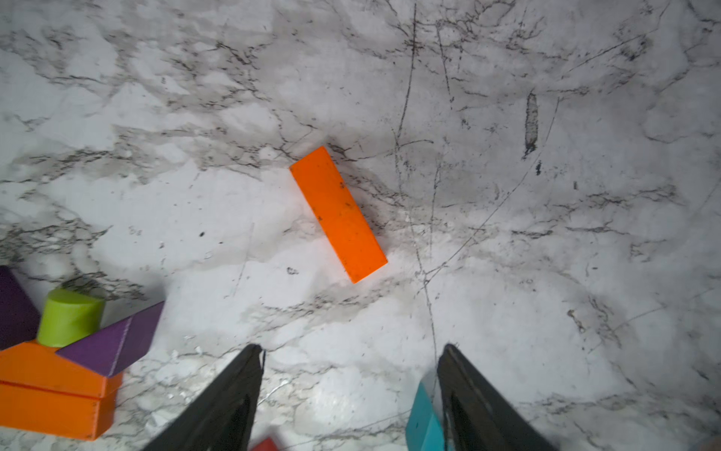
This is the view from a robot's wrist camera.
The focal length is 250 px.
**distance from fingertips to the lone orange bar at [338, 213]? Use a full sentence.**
Right now, the lone orange bar at [338, 213] is 9.8 cm from the gripper tips.

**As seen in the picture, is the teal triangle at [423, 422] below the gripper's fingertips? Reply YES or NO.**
YES.

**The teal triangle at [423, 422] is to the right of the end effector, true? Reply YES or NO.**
YES

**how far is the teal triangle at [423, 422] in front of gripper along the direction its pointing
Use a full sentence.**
Measured along the approach axis, the fingertips are short of the teal triangle at [423, 422] by 3.2 cm.

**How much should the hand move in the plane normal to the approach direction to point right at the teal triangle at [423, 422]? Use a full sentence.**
Move the gripper 4.6 cm to the right and 9.9 cm down.

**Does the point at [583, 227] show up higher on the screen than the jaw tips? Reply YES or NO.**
YES.

